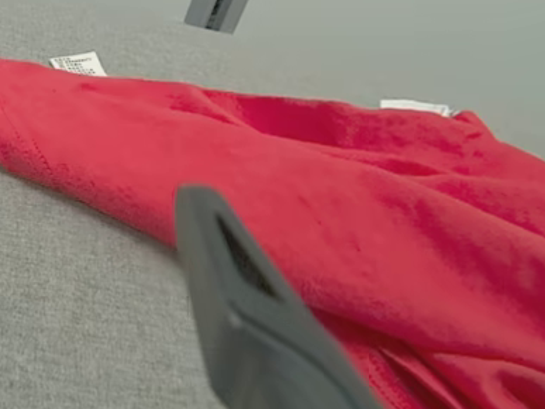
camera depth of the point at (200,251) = 9.3 centimeters.
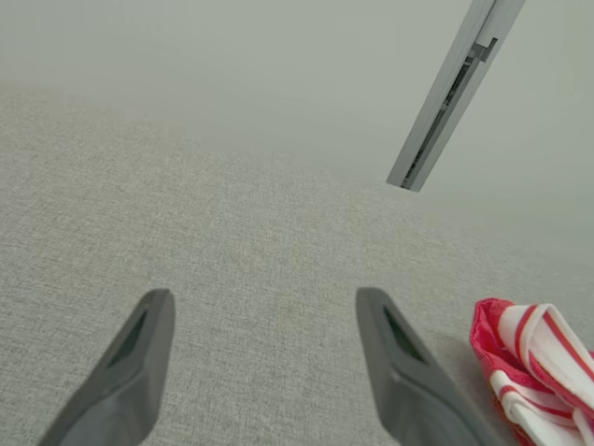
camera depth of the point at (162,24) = 72.1 centimeters.
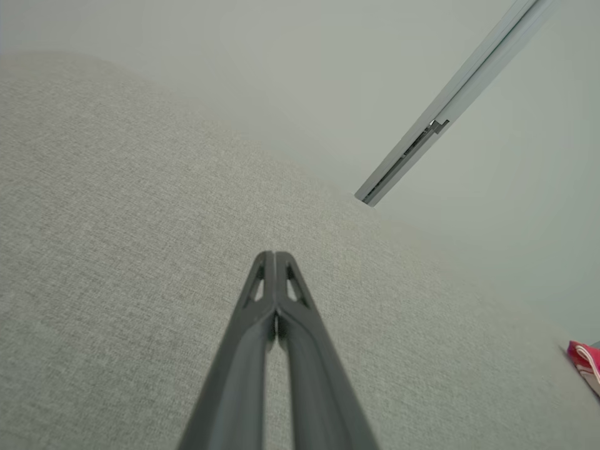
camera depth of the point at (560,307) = 97.7 centimeters.
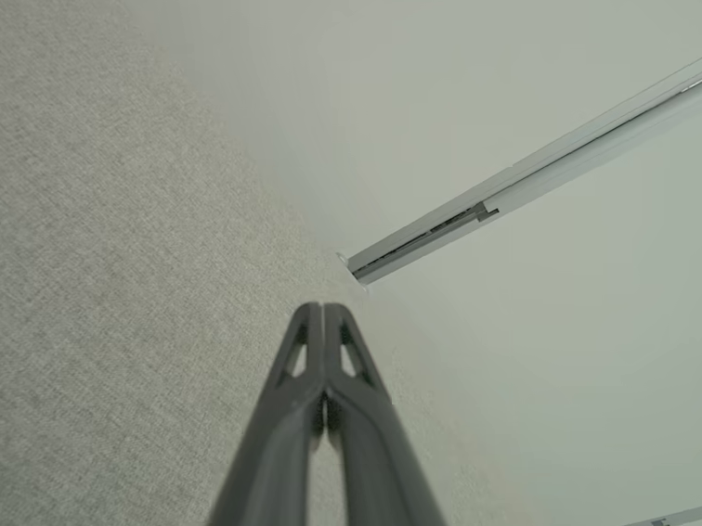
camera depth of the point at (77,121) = 22.5 centimeters.
